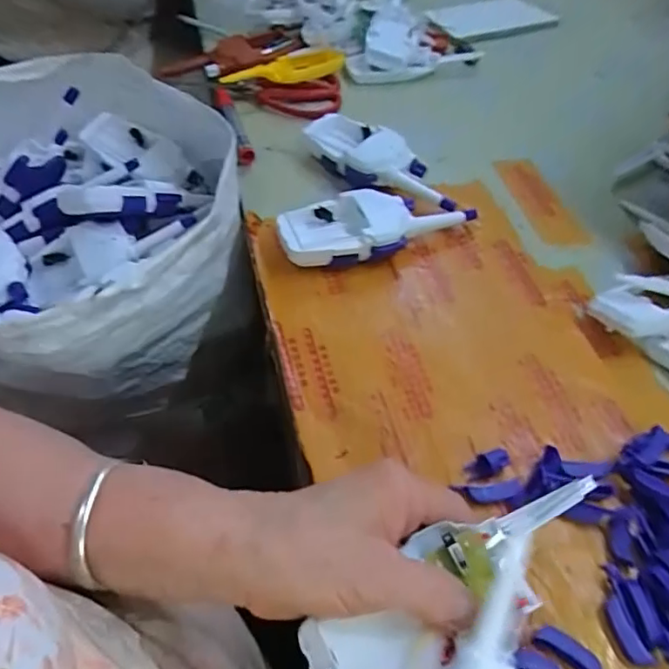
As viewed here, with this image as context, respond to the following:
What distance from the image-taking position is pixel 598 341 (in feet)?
1.339

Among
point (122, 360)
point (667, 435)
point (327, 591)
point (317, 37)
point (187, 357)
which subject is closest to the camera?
point (327, 591)

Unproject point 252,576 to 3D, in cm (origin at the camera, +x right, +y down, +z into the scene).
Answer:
(-3.4, 10.1, 22.9)

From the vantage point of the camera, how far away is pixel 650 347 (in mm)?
393

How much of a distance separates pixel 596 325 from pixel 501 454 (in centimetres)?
14.5

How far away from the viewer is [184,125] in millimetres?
547

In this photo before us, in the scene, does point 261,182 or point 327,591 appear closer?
point 327,591

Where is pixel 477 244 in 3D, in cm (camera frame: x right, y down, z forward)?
(12.5, -7.9, 48.0)

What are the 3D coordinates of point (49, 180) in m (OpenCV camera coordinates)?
(-0.270, -0.146, 0.521)

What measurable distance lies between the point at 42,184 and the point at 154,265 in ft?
0.660

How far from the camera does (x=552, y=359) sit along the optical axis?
39.8cm

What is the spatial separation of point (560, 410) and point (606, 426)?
0.098ft

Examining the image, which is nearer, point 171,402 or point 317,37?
point 171,402

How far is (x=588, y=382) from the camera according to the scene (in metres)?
0.387

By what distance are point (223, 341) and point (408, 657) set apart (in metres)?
0.373

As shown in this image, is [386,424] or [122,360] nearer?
[386,424]

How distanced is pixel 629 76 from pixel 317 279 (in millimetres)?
631

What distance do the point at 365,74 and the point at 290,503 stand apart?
57.4cm

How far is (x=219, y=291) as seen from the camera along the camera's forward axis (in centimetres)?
48.1

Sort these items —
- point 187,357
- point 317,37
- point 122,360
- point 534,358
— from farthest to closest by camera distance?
point 317,37 → point 187,357 → point 122,360 → point 534,358

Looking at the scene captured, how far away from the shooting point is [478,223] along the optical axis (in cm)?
48.8

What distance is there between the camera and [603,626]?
28.7 cm

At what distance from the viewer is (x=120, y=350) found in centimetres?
42.3
